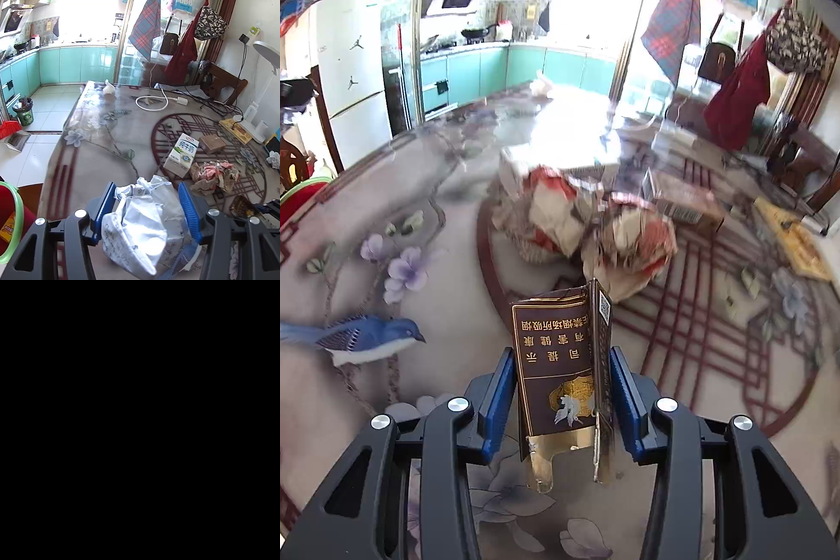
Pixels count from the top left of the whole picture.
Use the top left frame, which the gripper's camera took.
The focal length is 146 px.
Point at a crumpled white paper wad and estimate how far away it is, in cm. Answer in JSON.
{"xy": [142, 234], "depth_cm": 7.5}
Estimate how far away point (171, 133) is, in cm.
43.5
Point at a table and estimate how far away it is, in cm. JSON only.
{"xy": [92, 165], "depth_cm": 29.1}
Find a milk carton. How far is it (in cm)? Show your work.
Location: (182, 154)
Endpoints: (171, 149), (193, 161)
Size in the image = sqrt((193 - 171)^2 + (161 - 149)^2) = 25 px
True size ≈ 5.5 cm
Depth = focal length * true size / size in the image = 146 * 5.5 / 25 = 32.1 cm
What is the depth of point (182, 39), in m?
0.833
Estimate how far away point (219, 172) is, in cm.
26.6
